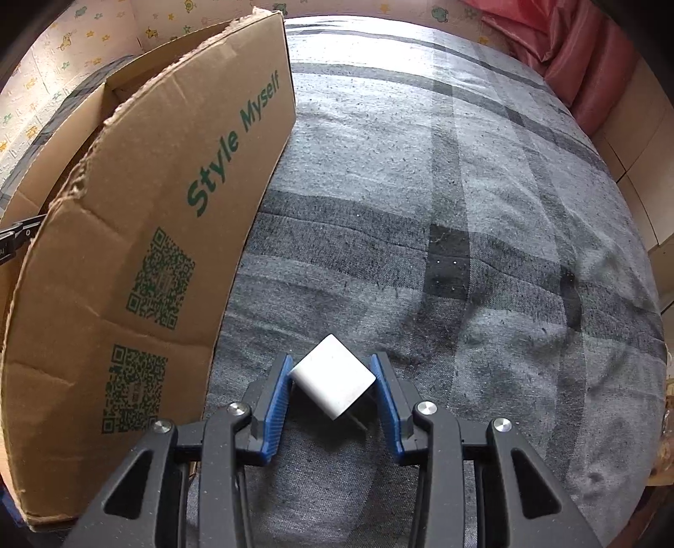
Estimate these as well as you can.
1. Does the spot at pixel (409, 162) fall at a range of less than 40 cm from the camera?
yes
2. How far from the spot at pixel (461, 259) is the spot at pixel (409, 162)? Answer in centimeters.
9.3 cm
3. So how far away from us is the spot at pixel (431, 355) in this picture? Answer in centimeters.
13.2 cm
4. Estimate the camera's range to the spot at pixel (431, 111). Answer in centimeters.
22.4 cm
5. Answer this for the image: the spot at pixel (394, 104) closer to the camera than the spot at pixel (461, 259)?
no
